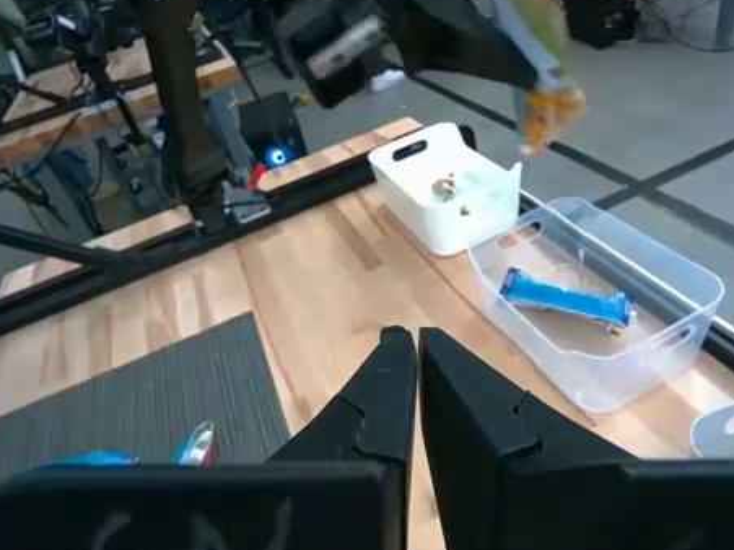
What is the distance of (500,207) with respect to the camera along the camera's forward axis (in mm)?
640

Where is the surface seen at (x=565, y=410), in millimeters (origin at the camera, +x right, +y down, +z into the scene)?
(170, 116, 453)

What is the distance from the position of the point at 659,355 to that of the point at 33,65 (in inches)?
97.39

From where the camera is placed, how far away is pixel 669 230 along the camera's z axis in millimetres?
1850

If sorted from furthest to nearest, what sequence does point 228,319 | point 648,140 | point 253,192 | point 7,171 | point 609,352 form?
1. point 648,140
2. point 7,171
3. point 253,192
4. point 228,319
5. point 609,352

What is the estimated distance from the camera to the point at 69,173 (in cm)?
171.3

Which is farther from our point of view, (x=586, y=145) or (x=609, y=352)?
(x=586, y=145)

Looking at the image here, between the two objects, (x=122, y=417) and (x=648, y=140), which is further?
(x=648, y=140)

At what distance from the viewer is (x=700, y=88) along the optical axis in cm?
259.6

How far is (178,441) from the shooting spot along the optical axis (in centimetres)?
52.5

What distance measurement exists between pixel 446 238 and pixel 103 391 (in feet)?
1.42

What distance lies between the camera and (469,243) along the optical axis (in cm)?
65.0

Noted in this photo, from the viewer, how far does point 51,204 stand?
172.1 centimetres

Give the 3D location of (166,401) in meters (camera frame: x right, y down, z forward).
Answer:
(-0.214, 0.135, 0.571)

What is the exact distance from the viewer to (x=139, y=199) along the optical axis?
2885 millimetres

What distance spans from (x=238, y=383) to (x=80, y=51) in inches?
59.16

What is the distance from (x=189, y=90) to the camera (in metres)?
0.63

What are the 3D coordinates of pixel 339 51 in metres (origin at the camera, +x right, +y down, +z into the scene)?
(-0.014, -0.111, 0.261)

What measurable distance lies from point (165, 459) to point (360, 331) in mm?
232

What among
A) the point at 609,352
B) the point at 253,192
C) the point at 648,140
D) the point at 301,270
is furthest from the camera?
the point at 648,140

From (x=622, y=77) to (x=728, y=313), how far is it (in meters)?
1.88

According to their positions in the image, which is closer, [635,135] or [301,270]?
[301,270]

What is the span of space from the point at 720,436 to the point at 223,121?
1782 millimetres
